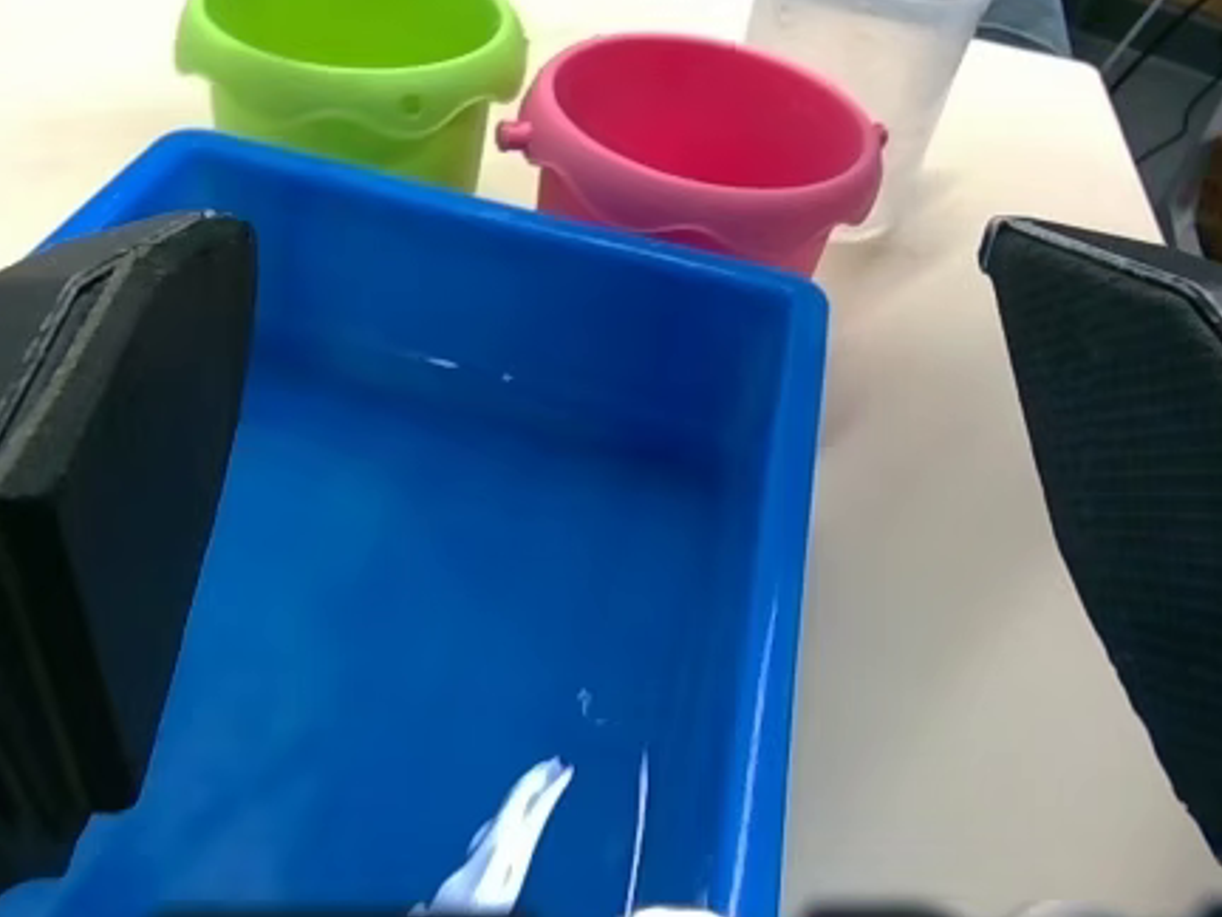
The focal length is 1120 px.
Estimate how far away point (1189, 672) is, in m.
0.070
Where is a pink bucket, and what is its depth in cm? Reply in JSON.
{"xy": [702, 142], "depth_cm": 39.1}
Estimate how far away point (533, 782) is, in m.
0.234
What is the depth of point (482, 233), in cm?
30.0
